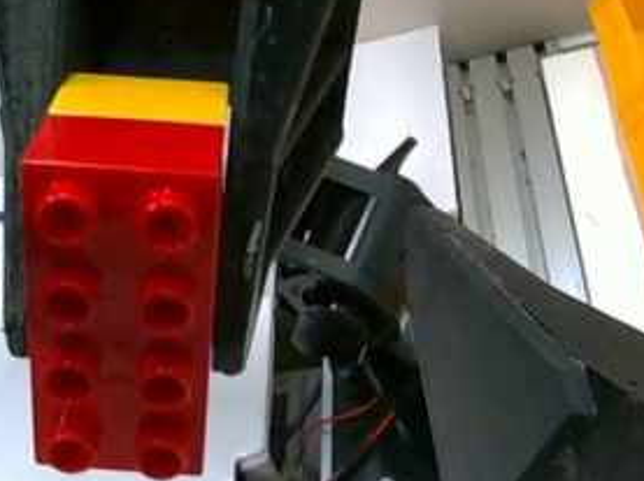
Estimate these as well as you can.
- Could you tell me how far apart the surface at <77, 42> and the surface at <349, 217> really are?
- About 29.3 cm apart.
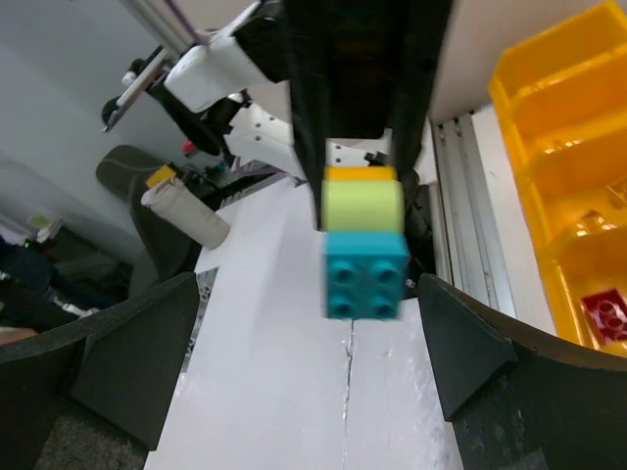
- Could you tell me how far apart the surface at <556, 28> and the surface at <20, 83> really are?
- About 277.9 cm apart.
